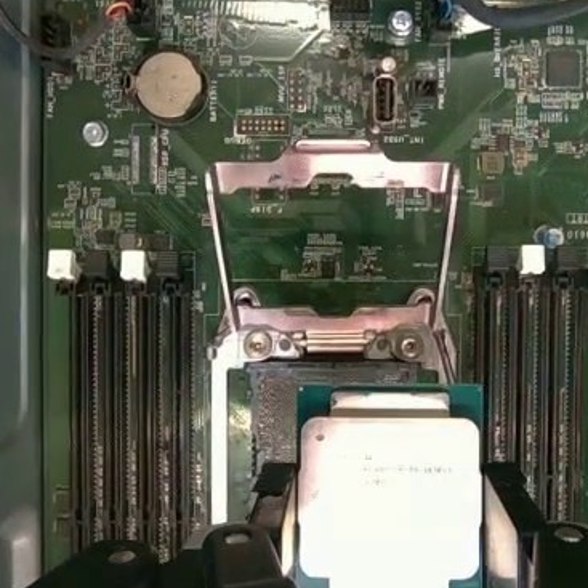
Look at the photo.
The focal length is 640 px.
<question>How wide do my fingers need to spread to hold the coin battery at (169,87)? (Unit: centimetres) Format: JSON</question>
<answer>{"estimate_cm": 2.0}</answer>
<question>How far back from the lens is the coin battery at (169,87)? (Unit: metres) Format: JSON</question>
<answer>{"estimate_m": 0.190}</answer>
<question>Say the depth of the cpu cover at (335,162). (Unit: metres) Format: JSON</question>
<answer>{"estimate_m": 0.198}</answer>
